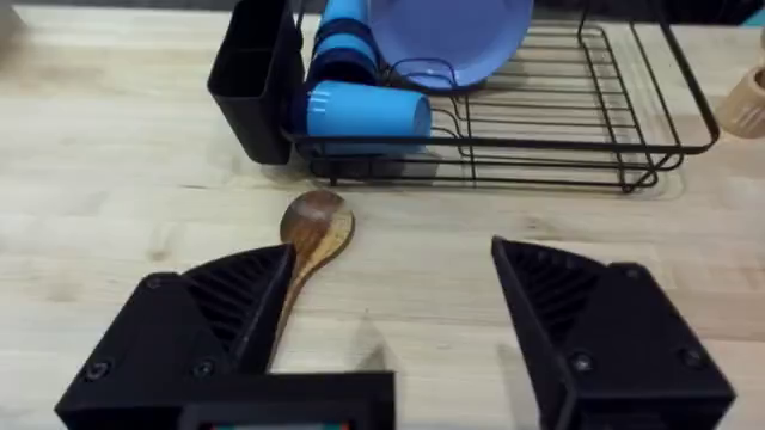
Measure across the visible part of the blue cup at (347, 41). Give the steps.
True span ≈ 6.3 cm
Edges: (315, 40), (373, 42)
Span in the image = √((373 - 315)² + (42 - 40)²) = 58 px
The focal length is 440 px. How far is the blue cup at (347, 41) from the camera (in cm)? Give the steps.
Depth = focal length × true span / span in the image = 440 × 6.3 / 58 = 47.8 cm
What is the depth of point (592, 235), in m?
0.436
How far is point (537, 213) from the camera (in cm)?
45.1
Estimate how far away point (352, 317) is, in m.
0.397
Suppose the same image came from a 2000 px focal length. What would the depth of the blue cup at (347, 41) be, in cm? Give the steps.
Depth = focal length × true span / span in the image = 2000 × 6.3 / 58 = 217.2 cm
